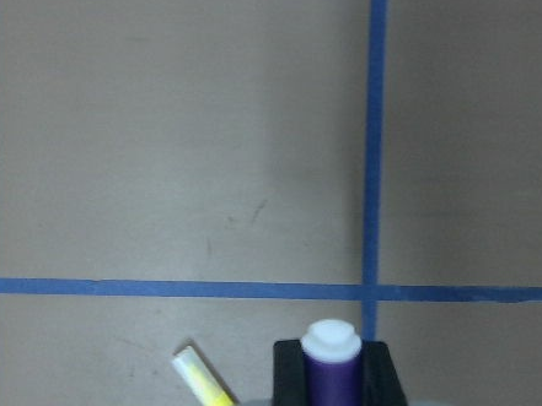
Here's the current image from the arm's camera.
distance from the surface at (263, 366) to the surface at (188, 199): 11.5 centimeters
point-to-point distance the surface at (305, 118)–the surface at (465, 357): 18.1 centimeters
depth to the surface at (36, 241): 36.1 centimeters
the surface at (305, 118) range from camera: 34.5 centimeters
